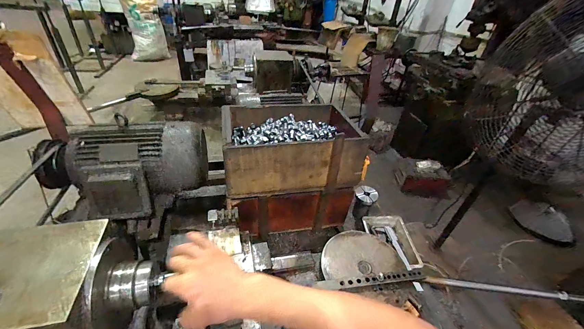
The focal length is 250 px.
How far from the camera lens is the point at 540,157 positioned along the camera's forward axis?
1.238 metres

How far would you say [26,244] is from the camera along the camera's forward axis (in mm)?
370

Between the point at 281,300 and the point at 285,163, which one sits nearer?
the point at 281,300

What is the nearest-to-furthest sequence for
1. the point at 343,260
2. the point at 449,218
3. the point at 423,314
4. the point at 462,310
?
the point at 343,260 → the point at 423,314 → the point at 462,310 → the point at 449,218

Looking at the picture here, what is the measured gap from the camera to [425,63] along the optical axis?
7.307 ft

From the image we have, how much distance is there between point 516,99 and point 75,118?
1.660 metres

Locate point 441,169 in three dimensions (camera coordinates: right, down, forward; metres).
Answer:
(1.195, 0.040, 2.022)

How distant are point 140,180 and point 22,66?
439mm

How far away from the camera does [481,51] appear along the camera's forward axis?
6.333ft

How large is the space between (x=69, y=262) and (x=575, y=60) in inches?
51.37

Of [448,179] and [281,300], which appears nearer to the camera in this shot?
[281,300]

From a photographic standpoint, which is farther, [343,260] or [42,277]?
[343,260]

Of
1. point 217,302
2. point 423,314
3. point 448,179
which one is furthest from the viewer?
point 448,179

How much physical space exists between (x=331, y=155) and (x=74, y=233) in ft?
1.660

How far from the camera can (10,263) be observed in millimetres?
346

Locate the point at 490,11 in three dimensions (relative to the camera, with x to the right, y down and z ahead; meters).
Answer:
(1.264, -0.975, 1.617)

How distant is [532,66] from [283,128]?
1.045 meters

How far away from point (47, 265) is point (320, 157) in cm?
51.2

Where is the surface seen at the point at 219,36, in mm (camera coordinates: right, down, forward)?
(-742, -1307, 2584)

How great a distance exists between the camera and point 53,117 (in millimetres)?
773

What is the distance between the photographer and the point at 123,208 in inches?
23.60

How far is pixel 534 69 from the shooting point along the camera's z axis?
98.5cm

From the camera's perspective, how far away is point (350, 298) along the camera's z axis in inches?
12.38
